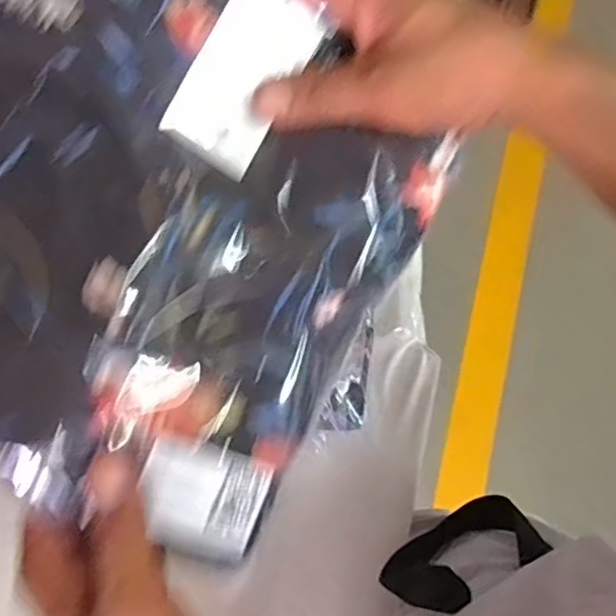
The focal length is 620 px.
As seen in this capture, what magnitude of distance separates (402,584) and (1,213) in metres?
0.385

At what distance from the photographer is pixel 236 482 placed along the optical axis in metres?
0.261

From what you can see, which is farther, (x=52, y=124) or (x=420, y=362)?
(x=420, y=362)

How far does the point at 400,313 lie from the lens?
61.6cm

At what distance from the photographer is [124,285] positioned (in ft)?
0.778

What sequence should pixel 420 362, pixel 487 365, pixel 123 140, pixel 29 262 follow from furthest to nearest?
pixel 487 365 > pixel 420 362 > pixel 123 140 > pixel 29 262

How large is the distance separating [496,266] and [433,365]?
35.41 inches

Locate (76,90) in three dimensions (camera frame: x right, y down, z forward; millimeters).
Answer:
(-99, -92, 257)

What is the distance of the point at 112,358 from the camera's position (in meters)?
0.228

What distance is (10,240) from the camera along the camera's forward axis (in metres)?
0.235

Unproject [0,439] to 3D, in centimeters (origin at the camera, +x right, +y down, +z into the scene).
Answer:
(-11.9, 5.1, 22.4)

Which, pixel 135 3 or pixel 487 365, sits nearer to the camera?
pixel 135 3

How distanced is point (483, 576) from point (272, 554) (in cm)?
17.2

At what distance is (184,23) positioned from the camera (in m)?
0.273

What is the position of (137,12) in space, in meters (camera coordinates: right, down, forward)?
(-0.075, -0.128, 0.268)

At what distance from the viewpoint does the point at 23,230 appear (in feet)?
0.777

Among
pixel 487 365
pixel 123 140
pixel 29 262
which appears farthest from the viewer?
pixel 487 365

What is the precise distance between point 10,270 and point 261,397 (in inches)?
4.60

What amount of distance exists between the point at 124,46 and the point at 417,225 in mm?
157

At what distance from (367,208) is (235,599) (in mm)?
378

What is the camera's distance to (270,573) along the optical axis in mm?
531

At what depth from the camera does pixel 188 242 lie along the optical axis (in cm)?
25.6
